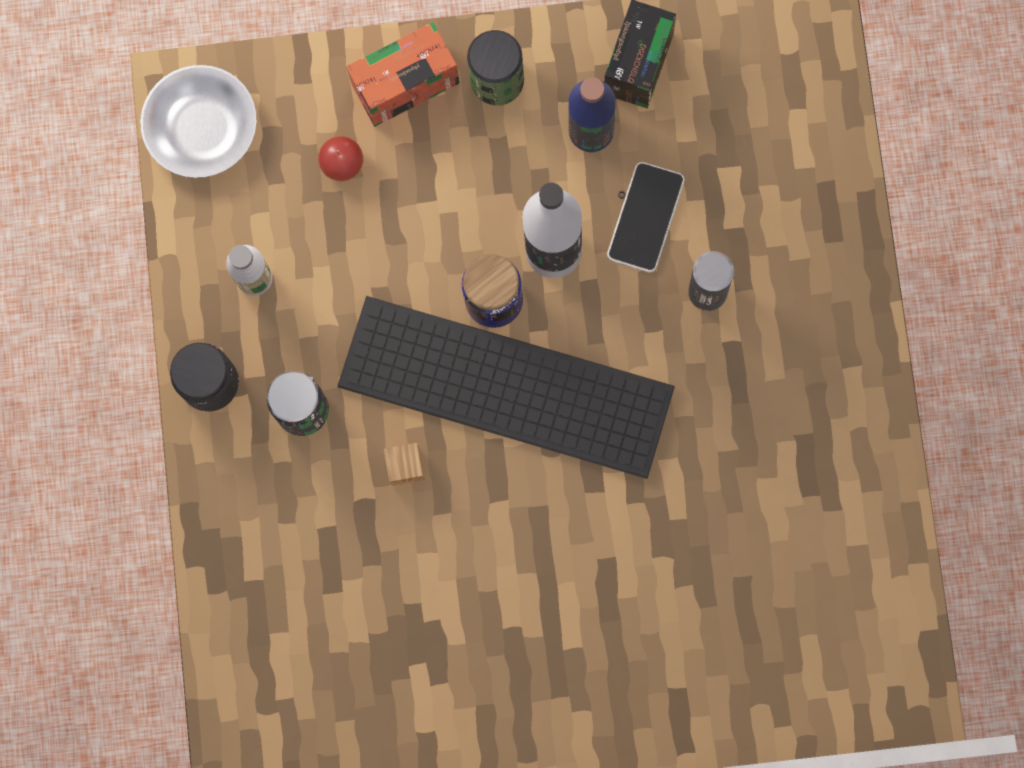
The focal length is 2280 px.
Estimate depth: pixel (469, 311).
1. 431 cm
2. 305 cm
2
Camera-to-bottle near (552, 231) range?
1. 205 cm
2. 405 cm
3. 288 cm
3
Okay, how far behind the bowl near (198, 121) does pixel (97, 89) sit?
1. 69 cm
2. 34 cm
1
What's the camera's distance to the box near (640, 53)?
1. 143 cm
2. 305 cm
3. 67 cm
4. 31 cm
2
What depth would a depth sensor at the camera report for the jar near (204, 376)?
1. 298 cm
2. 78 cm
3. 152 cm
1
